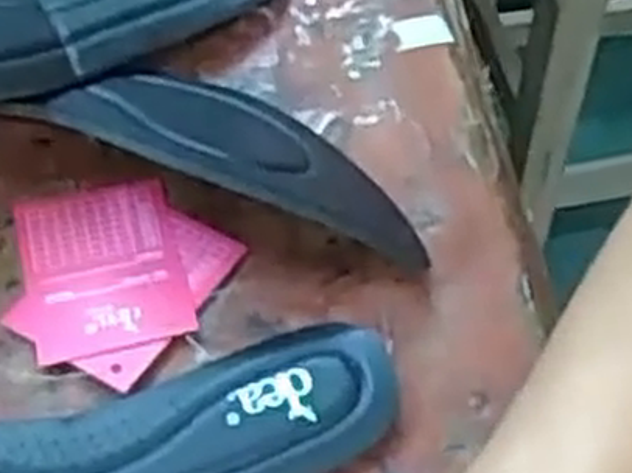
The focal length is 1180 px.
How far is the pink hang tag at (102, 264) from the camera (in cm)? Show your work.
Edge pixels: (5, 323), (198, 321)
True span ~ 7.0 cm
Apparent span = sqrt((198 - 5)**2 + (323 - 321)**2) = 193 px
Depth = focal length * true span / apparent span = 1180 * 7.0 / 193 = 42.8 cm
